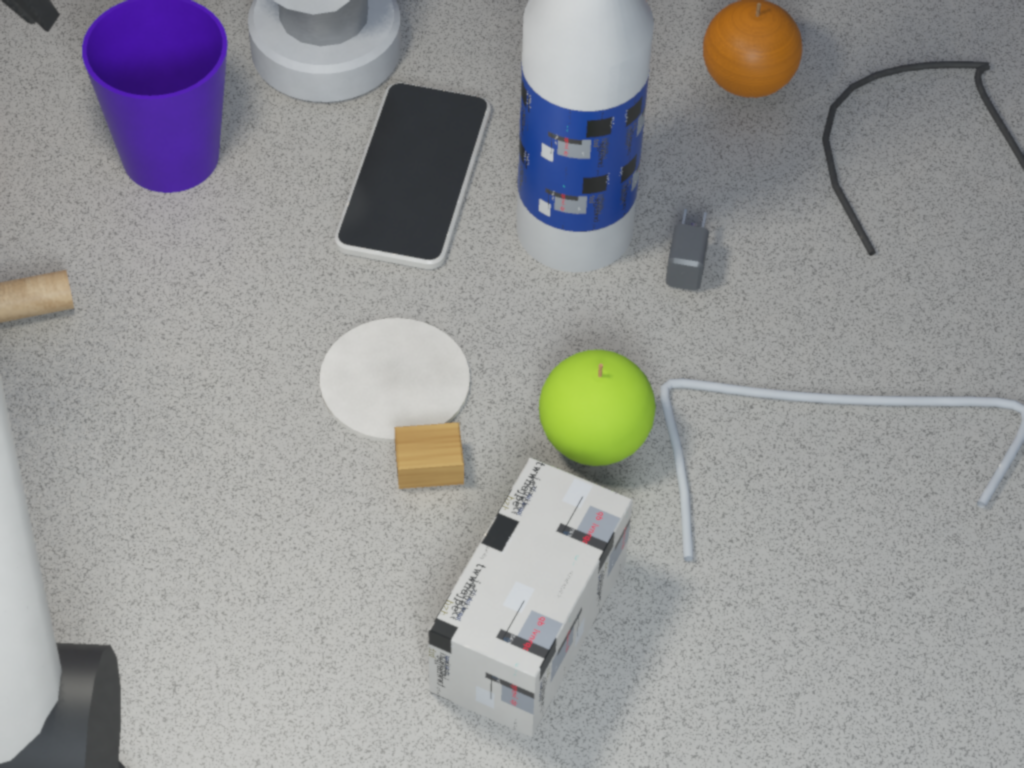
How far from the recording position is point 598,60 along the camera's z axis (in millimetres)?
1320

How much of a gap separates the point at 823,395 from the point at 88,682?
0.530m

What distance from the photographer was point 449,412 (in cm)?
140.0

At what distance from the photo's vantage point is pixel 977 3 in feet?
5.327

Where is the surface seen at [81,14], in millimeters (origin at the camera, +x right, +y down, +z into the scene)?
(-298, -256, 1598)

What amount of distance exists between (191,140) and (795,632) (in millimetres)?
491

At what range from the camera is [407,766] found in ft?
4.148

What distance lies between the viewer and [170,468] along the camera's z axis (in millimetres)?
1377

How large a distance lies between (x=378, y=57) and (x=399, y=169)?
84mm

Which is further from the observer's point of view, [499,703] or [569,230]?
[569,230]

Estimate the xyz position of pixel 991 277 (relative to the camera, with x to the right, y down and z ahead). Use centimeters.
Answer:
(30.7, -6.8, 147.7)

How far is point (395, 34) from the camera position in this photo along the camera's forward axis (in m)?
1.550

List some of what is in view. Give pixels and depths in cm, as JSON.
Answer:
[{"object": "coaster", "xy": [393, 378], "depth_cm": 141.5}, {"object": "block", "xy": [429, 455], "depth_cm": 135.8}]

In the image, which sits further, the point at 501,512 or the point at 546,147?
the point at 546,147

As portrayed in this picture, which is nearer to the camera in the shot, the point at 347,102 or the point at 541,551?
the point at 541,551

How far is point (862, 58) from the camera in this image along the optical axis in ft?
5.215

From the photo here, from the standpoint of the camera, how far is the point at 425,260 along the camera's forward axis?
146.5 centimetres

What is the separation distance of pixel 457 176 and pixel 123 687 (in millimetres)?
416
